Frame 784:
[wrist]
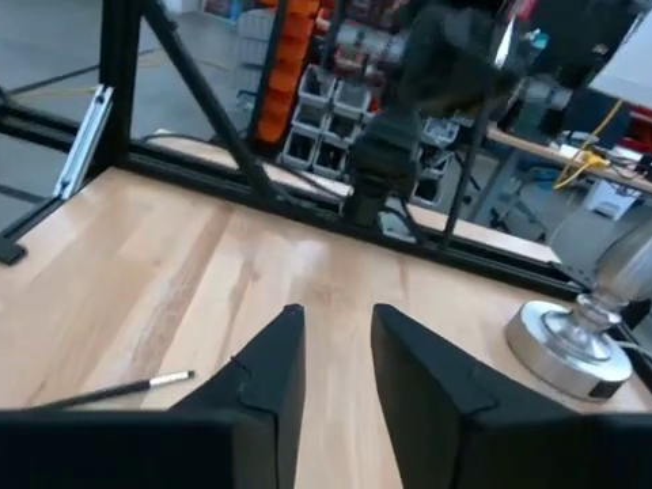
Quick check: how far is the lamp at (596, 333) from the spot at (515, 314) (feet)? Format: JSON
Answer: {"result_ft": 0.3}
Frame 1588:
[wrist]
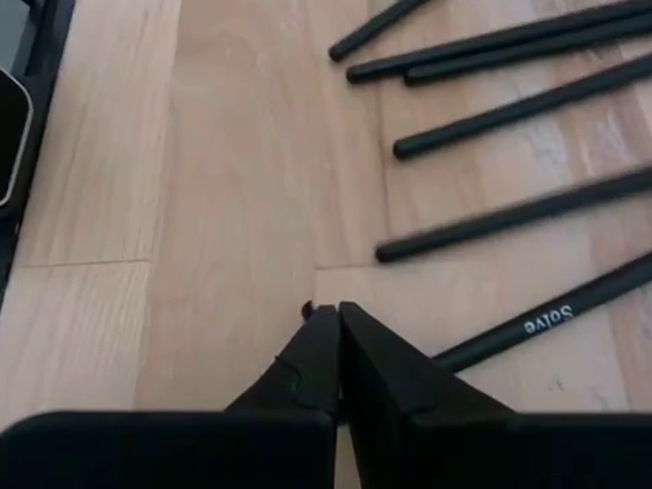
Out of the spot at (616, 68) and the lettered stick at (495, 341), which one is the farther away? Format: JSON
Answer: {"result": "spot at (616, 68)"}
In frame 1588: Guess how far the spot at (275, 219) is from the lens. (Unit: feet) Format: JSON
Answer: {"result_ft": 0.4}
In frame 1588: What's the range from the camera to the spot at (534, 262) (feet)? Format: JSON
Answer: {"result_ft": 0.4}
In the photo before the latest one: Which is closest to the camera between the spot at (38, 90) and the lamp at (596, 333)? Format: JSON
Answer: {"result": "lamp at (596, 333)"}
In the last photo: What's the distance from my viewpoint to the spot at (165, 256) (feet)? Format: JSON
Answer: {"result_ft": 0.4}
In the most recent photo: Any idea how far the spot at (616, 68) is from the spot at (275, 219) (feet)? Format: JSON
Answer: {"result_ft": 0.4}
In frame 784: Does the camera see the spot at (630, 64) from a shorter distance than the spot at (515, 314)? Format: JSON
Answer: {"result": true}
